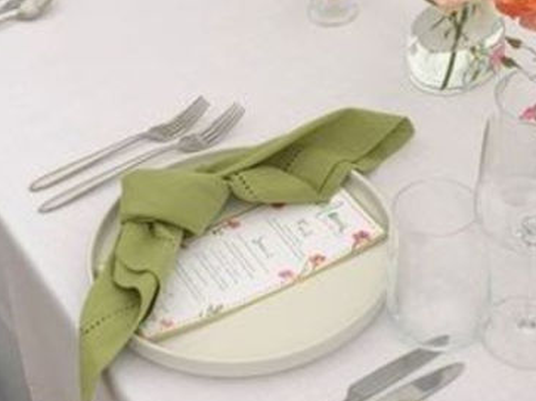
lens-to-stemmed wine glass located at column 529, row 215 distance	172 centimetres
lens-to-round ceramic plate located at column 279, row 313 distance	171 centimetres
